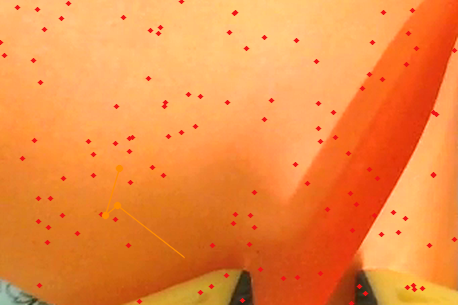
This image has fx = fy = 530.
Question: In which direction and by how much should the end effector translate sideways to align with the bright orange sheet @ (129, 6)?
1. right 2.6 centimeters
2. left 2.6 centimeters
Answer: 2. left 2.6 centimeters

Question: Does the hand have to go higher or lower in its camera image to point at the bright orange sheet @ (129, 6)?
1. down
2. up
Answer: 2. up

